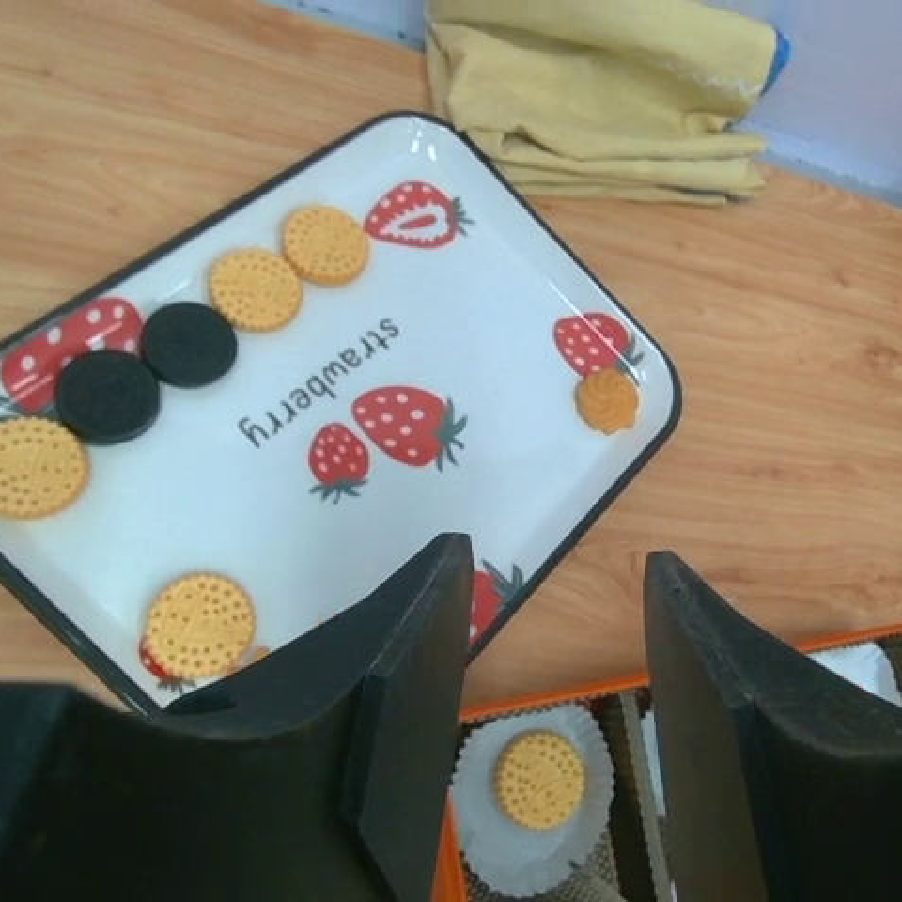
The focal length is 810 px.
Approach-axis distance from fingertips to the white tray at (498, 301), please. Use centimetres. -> Around 31.8 centimetres to go.
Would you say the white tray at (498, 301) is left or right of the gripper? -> Easy: left.
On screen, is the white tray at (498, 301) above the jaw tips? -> Yes.
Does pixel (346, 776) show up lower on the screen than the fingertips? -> Yes.
